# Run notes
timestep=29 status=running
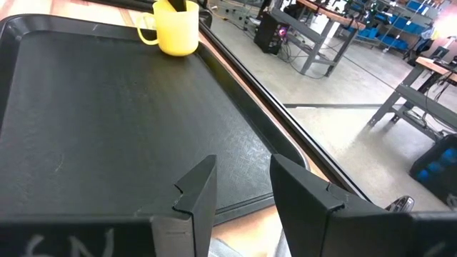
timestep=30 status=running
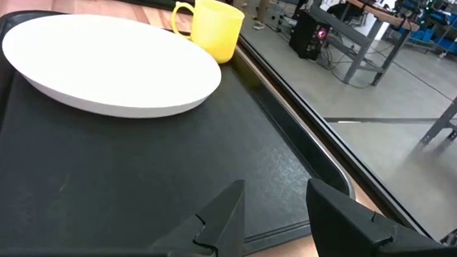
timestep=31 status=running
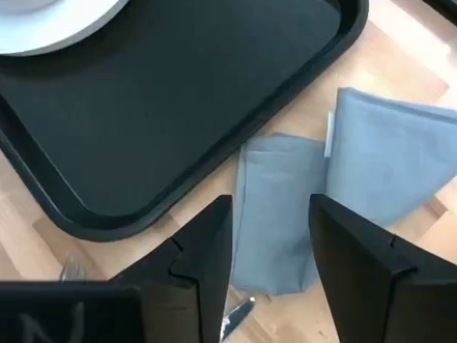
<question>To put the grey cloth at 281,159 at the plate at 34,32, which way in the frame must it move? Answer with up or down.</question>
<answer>Up</answer>
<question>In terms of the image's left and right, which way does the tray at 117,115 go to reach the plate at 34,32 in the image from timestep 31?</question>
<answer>Left</answer>
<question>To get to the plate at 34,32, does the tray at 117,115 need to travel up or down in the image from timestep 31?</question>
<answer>Up</answer>
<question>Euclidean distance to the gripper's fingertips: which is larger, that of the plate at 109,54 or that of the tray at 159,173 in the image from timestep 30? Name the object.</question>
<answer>The plate</answer>
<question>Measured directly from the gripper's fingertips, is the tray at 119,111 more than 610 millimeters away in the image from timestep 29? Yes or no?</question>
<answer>No</answer>
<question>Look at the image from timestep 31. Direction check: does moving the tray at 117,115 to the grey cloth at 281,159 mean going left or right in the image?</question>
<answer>Right</answer>
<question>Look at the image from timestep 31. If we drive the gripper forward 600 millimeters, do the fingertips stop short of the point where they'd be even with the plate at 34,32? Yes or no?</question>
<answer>No</answer>
